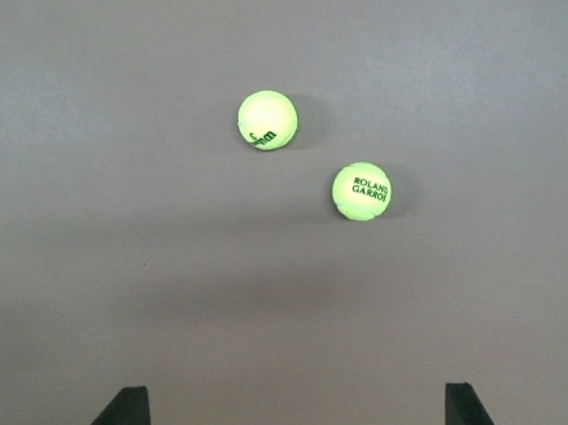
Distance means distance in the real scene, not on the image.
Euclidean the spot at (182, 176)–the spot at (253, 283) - 16 centimeters
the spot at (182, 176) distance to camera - 65 centimeters
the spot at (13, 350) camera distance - 73 centimeters
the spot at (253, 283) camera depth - 66 centimeters
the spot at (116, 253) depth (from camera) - 68 centimeters
